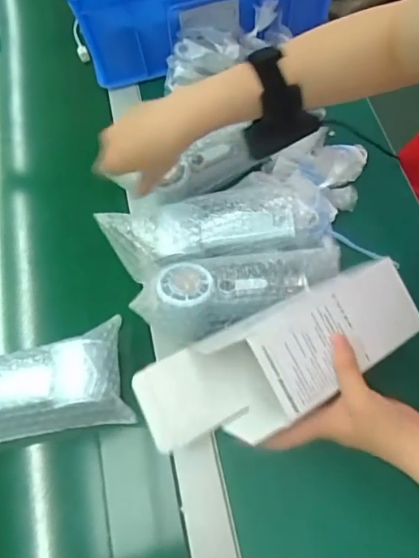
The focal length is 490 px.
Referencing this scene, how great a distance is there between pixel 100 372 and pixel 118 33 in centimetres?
39.6

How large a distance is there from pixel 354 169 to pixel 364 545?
0.352 m

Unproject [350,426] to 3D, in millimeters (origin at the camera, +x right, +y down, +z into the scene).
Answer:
(113, 114, 407)

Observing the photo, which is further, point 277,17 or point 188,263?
point 277,17

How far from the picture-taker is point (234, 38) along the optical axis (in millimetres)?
586

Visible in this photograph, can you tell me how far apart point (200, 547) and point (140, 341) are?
220 mm

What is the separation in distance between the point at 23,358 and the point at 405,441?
340 millimetres

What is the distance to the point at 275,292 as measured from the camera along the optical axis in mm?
505

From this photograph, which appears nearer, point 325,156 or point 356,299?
point 356,299

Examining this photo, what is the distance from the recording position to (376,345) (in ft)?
1.536

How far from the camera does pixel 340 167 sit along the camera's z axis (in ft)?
1.630

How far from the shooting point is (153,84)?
655 millimetres

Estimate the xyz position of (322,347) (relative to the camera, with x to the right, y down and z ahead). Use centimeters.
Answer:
(9.4, 5.5, 41.5)

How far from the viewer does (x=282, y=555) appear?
1.582 ft

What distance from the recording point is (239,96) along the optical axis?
37.6 centimetres

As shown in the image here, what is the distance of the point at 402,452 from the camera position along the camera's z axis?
39.2cm

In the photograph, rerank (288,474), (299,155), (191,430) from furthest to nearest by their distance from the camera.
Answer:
(299,155) → (288,474) → (191,430)

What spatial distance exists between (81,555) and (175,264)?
101.3cm

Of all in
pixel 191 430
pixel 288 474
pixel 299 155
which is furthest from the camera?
pixel 299 155

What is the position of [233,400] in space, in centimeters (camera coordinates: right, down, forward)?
(2.2, 10.4, 45.4)

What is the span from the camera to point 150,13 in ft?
1.796

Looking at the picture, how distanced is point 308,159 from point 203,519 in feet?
1.254
